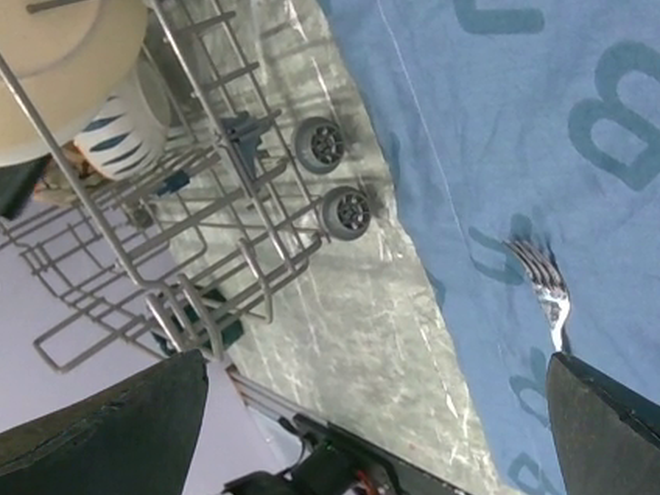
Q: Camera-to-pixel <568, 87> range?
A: around 24.7 cm
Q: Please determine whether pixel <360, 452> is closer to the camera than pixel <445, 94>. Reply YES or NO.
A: NO
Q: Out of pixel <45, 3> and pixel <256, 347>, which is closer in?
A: pixel <45, 3>
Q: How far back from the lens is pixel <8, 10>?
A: around 33.8 cm
